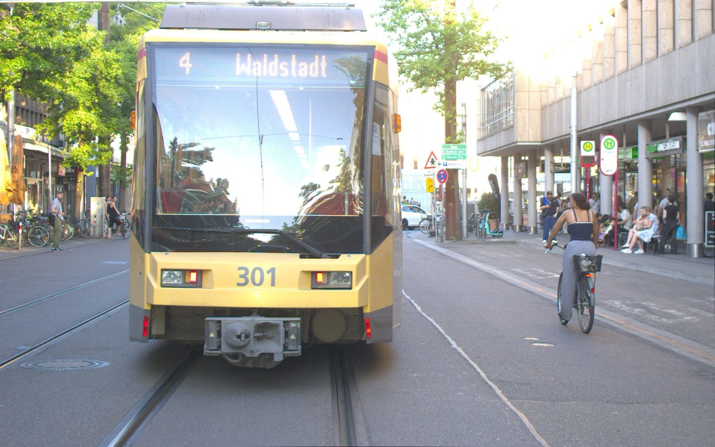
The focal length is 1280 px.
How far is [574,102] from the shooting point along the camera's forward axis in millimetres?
47964

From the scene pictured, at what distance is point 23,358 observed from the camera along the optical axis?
12712 millimetres

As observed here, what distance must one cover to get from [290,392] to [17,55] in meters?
27.2

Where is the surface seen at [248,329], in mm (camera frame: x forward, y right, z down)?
(9630, -804, 829)

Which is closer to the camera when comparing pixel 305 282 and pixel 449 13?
pixel 305 282

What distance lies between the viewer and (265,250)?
33.1ft

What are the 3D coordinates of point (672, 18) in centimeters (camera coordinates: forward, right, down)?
(3395, 845, -530)

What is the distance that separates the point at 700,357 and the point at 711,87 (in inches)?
708

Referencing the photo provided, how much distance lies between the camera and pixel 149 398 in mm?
10077

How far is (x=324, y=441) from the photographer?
8.23 m

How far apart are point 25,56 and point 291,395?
27.4 metres

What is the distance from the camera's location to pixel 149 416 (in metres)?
9.15

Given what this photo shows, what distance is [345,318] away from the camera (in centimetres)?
1084

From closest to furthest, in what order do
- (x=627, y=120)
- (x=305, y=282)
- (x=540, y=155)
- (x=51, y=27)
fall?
(x=305, y=282), (x=51, y=27), (x=627, y=120), (x=540, y=155)

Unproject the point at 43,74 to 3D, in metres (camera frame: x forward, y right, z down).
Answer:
(38.27, -9.35, -4.31)

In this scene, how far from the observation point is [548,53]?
52.8m

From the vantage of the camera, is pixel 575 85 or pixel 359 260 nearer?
pixel 359 260

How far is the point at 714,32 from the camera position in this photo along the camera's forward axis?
100ft

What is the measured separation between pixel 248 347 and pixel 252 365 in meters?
0.52

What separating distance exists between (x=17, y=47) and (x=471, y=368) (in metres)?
25.4

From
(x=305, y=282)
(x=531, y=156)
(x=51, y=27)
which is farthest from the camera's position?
(x=531, y=156)

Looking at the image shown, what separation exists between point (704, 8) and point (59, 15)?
1748 cm

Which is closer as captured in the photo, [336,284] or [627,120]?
[336,284]
